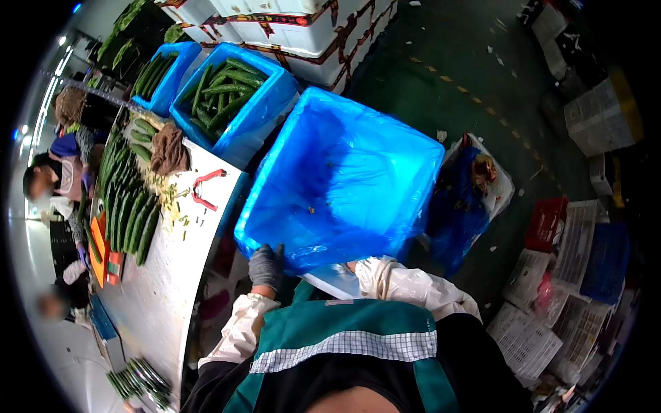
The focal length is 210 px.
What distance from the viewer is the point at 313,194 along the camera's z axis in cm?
65.4

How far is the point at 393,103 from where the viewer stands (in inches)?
44.84

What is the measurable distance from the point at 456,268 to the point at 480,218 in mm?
261

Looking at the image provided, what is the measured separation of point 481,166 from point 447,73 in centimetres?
83.6

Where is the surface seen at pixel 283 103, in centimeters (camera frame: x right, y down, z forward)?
(-15.7, -35.0, 63.3)

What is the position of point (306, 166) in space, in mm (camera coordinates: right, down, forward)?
(-73, -127, 646)

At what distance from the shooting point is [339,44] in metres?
0.736

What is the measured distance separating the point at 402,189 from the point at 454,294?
0.390 m

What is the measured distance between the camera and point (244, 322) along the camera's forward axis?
0.333m

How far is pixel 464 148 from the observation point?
857 mm

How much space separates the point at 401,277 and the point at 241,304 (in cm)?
31.8

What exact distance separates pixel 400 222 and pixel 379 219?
0.504 feet

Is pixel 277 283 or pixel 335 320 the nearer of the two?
pixel 335 320

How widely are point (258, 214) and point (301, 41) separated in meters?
0.684

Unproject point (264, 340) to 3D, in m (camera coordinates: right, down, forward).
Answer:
(-0.092, 0.185, 0.244)

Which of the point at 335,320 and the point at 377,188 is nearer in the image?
the point at 335,320

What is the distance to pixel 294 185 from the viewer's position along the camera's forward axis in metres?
0.623

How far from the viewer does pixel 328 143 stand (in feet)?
2.057

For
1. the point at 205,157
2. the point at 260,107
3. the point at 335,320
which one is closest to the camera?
the point at 335,320

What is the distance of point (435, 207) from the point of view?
0.929 meters

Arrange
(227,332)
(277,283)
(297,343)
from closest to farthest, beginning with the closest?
(297,343)
(227,332)
(277,283)

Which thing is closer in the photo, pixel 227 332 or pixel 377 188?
pixel 227 332

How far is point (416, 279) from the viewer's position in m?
0.327
